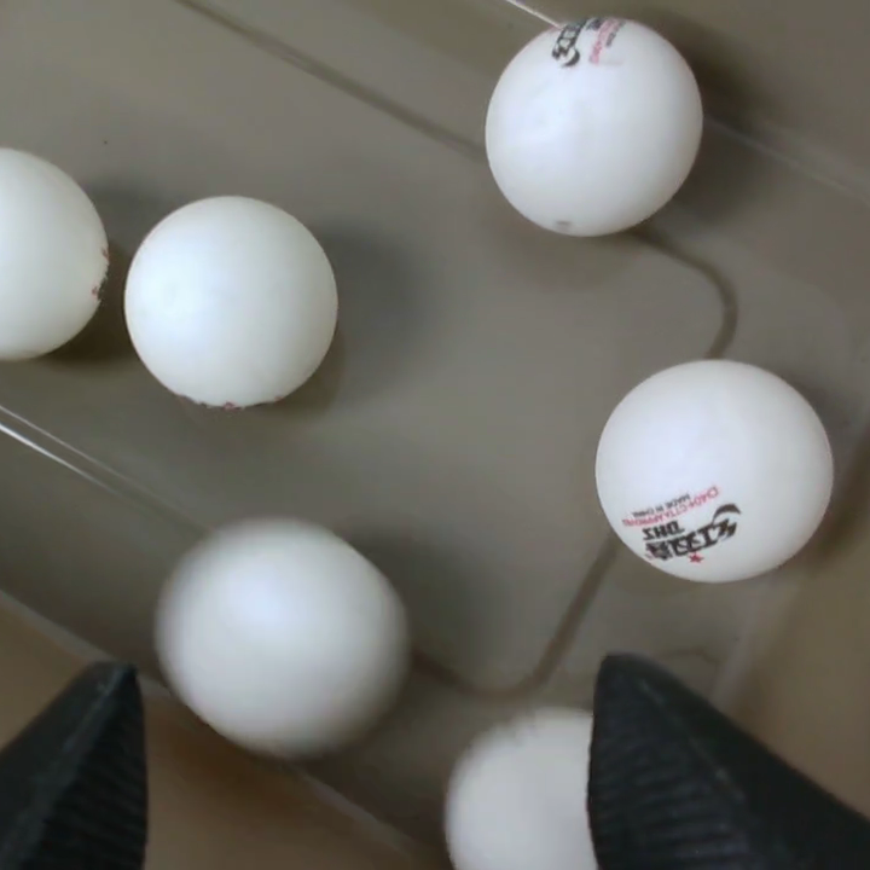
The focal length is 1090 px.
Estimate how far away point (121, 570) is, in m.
0.22
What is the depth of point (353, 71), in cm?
23.6
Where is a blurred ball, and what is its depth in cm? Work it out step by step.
Location: (279, 636)
Opposite edges: (186, 554), (376, 718)
Span in the image = sqrt((376 - 186)**2 + (718 - 554)**2) = 251 px
Actual span ~ 4.4 cm
Depth = focal length * actual span / span in the image = 1090 * 4.4 / 251 = 19.1 cm
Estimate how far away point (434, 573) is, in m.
0.22
